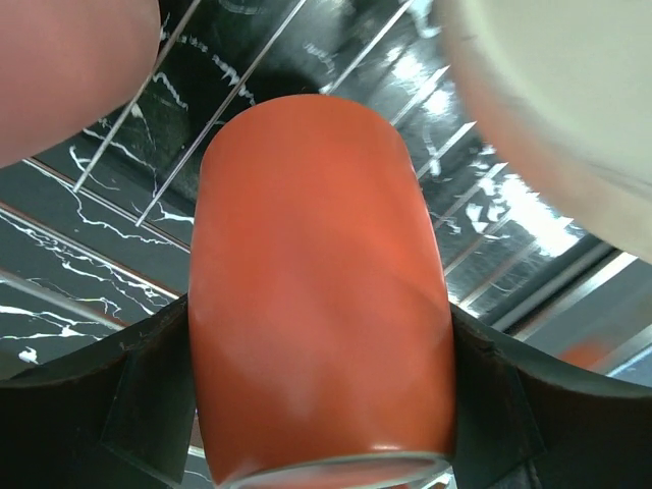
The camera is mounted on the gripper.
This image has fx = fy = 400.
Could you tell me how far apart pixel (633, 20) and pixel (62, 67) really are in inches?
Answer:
Around 5.0in.
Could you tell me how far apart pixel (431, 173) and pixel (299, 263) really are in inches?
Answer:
Around 6.2in.
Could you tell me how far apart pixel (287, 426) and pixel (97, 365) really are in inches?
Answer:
Around 1.5in.
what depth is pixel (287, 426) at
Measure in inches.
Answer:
Maybe 3.0in.
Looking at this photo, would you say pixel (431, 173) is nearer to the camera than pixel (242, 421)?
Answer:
Nope.
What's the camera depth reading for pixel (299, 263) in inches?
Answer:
3.5in or so.
